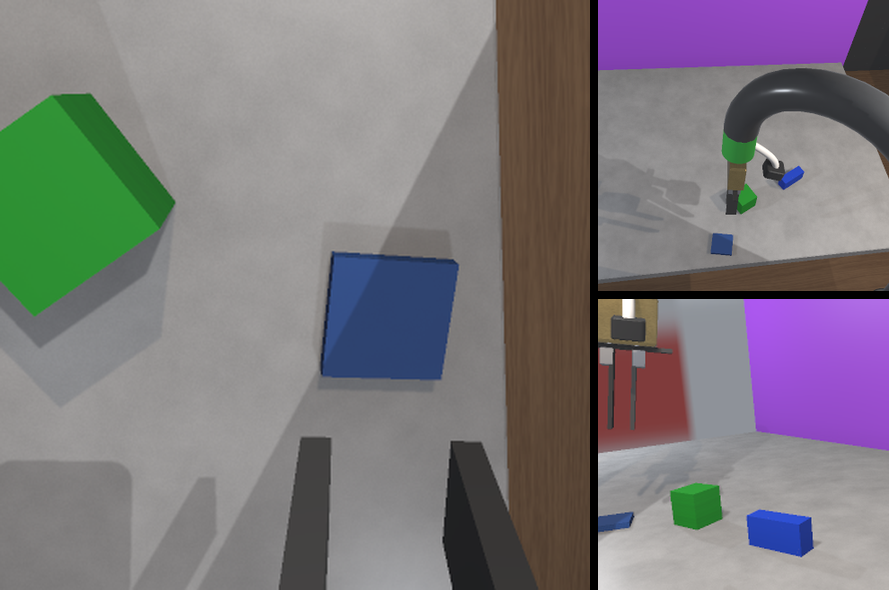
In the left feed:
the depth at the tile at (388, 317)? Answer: Close to 24.9 cm.
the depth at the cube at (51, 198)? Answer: Close to 18.8 cm.
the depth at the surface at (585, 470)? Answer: Close to 144.0 cm.
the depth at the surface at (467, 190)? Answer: Close to 24.3 cm.
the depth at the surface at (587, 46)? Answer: Close to 113.6 cm.
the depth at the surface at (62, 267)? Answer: Close to 19.4 cm.
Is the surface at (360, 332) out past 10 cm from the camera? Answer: Yes
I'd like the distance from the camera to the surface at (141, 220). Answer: It's 19.1 cm away.
